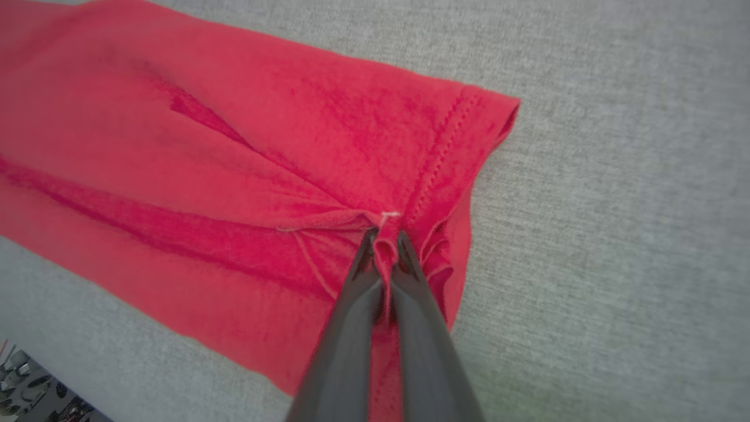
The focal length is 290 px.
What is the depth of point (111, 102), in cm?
13.7
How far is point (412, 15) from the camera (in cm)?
11.6
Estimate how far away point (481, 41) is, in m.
0.109
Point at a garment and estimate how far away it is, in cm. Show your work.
Position in the image: (207, 235)
Endpoints: (187, 335), (264, 34)
Size in the image = sqrt((264 - 187)^2 + (335 - 34)^2) = 311 px
Physical size: about 13.6 cm
Depth = focal length * physical size / size in the image = 290 * 13.6 / 311 = 12.7 cm
